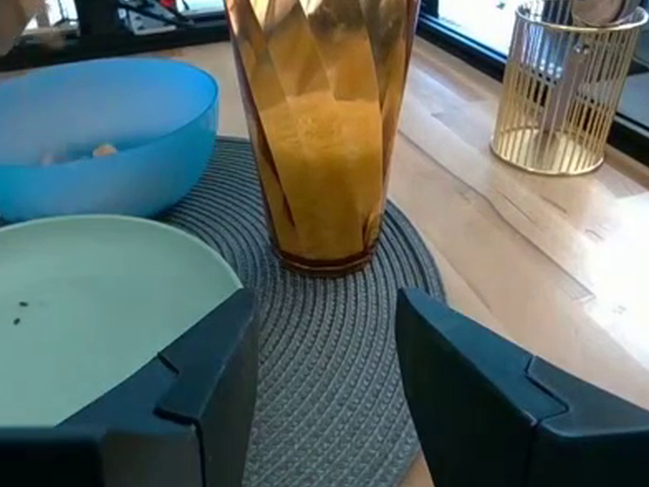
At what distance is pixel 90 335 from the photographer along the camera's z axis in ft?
0.851

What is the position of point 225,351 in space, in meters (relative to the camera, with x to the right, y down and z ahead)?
(-0.014, 0.015, 0.075)

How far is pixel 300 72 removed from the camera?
22.5cm

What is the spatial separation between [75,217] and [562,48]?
314 millimetres

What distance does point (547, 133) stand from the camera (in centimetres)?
38.0

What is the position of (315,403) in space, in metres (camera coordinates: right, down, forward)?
(-0.004, 0.068, 0.232)

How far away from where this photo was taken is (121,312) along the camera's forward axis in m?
0.272

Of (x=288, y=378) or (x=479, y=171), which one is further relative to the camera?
(x=479, y=171)

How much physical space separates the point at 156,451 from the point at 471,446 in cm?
4.9

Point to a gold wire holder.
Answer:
[568, 83]

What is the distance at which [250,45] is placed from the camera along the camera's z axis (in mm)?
222

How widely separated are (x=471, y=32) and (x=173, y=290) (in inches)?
19.91

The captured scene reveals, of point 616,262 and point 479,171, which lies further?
point 479,171

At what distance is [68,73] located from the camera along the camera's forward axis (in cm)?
40.9

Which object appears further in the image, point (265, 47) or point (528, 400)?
point (265, 47)

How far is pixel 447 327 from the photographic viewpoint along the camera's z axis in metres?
0.088

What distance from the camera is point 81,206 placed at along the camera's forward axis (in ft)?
0.972
